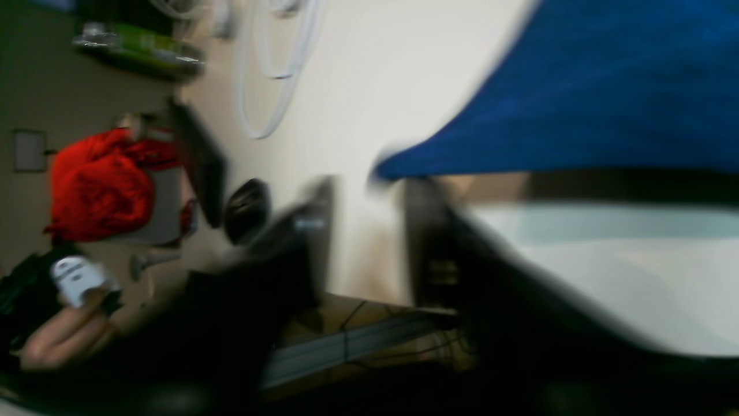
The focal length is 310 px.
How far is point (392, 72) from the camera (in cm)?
21.5
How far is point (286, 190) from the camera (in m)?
0.34
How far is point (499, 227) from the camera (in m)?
0.15
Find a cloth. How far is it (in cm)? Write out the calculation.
Position in the image: (104, 191)
Endpoints: (106, 236), (119, 129)
Size in the image = √((119 - 106)² + (236 - 129)²) = 108 px
Real size ≈ 44.5 cm
Depth = focal length × real size / size in the image = 310 × 44.5 / 108 = 127.7 cm
